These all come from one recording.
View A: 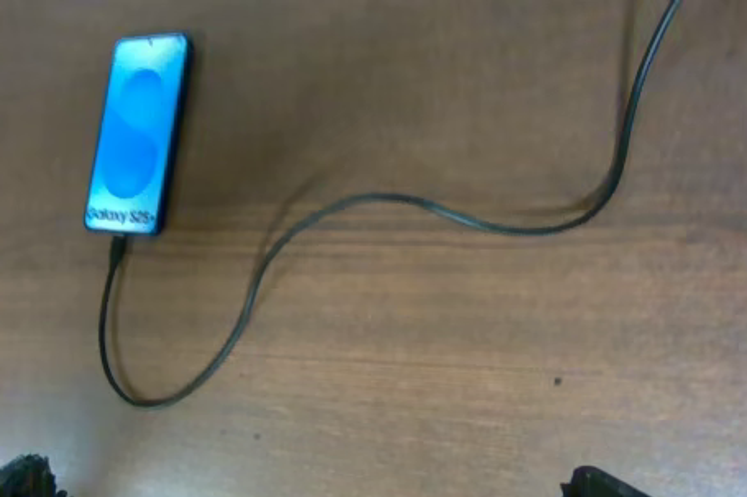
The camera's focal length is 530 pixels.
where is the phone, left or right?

Left.

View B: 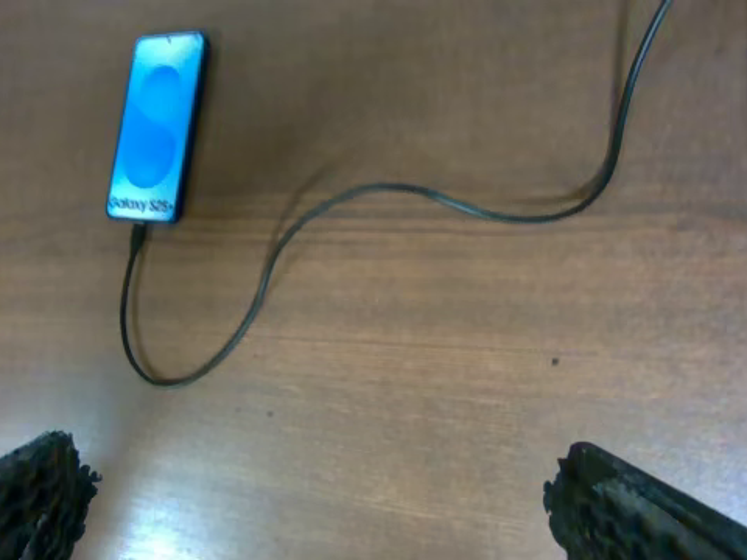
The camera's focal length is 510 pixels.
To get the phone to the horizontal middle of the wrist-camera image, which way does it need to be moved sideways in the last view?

Right.

